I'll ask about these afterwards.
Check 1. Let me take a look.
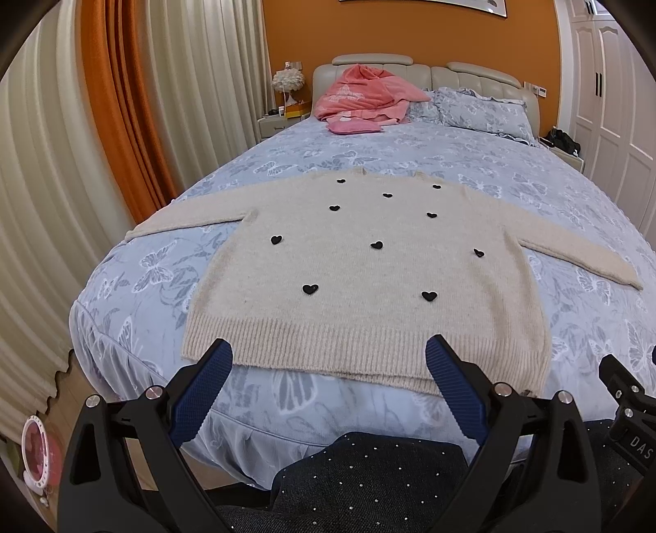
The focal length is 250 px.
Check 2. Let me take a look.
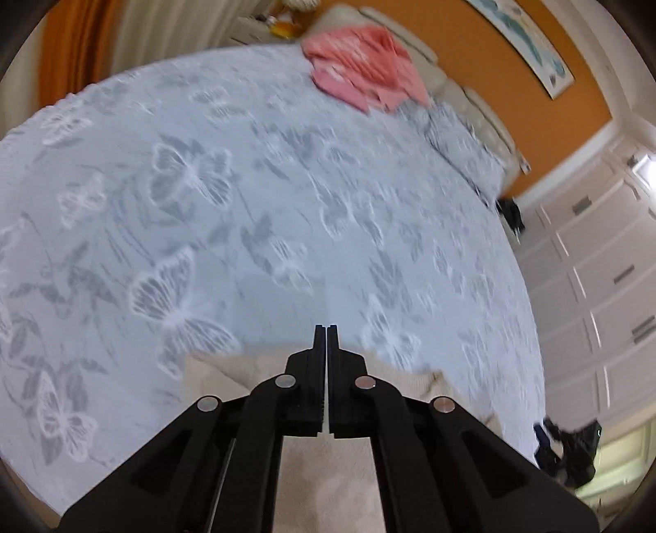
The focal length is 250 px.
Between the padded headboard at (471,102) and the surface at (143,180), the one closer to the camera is the surface at (143,180).
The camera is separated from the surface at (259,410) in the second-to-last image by 22.6 centimeters.
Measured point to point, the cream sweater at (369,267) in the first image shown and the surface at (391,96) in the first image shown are 140.2 centimeters apart.
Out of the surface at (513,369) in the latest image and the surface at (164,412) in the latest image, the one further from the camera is the surface at (513,369) in the latest image.
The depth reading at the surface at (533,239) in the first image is 37.4 centimeters.
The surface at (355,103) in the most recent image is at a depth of 77.7 centimeters.
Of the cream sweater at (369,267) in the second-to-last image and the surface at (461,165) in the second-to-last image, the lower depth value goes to the cream sweater at (369,267) in the second-to-last image.
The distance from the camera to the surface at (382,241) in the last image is 42.6 centimeters.
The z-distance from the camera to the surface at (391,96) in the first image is 124.0 centimeters.
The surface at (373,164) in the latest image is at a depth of 58.1 centimeters.
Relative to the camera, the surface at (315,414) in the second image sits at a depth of 6.4 centimeters.
